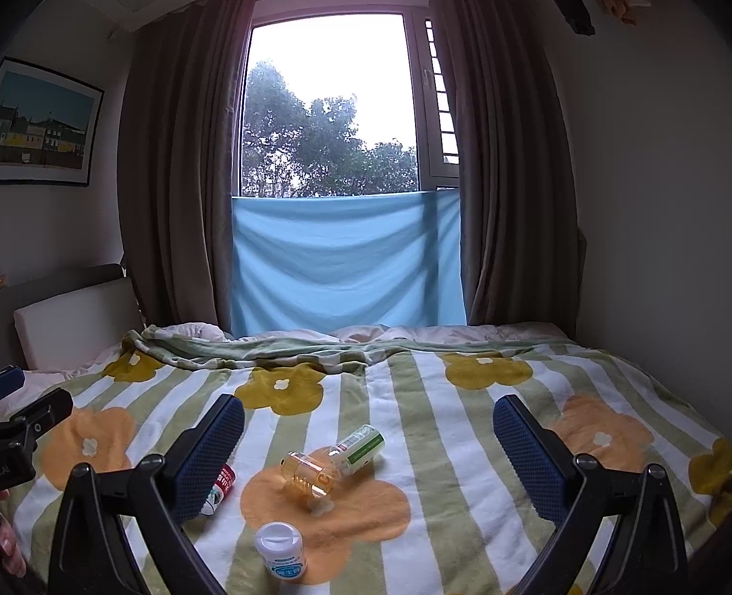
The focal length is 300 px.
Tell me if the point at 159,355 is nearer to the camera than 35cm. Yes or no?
no
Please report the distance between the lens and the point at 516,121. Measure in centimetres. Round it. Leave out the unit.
101
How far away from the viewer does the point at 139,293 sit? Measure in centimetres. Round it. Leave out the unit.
108
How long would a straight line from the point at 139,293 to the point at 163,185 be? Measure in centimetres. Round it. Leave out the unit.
50
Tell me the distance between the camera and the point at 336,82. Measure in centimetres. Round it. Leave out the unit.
119
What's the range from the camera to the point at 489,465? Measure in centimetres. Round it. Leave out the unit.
44
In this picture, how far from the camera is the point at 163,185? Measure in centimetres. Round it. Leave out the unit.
101
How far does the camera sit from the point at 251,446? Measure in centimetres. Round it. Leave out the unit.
53
